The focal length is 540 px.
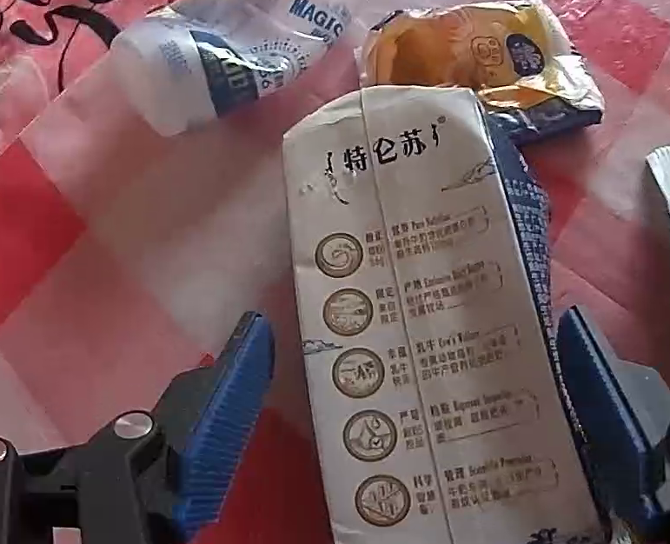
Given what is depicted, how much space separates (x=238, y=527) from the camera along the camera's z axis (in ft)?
0.416

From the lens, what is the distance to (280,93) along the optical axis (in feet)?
0.566

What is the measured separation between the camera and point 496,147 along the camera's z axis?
12.2cm

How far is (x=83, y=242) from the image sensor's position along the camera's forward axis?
15.5 centimetres

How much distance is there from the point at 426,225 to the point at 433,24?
0.088 meters

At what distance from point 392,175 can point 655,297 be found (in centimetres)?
9.2

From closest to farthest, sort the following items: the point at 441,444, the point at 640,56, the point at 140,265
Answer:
the point at 441,444, the point at 140,265, the point at 640,56

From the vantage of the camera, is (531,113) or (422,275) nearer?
(422,275)

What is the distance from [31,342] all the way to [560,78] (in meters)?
0.191

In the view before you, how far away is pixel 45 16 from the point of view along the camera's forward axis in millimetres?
329

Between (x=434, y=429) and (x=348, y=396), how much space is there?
0.062ft

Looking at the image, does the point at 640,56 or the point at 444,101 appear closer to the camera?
the point at 444,101

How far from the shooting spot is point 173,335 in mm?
145

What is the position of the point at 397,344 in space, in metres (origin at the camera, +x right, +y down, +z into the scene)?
(0.013, 0.015, 0.109)

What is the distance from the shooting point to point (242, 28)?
6.25 inches

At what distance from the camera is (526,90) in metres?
0.158

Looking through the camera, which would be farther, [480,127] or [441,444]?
[480,127]

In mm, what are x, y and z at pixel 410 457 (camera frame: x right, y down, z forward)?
(14, 38, 103)

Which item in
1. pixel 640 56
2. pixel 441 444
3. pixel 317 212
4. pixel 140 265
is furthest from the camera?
pixel 640 56

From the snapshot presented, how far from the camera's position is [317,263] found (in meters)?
0.118

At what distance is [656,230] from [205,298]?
142 mm

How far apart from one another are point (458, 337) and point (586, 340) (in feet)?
0.087

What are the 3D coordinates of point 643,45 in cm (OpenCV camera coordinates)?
(12.7, -9.1, 17.9)
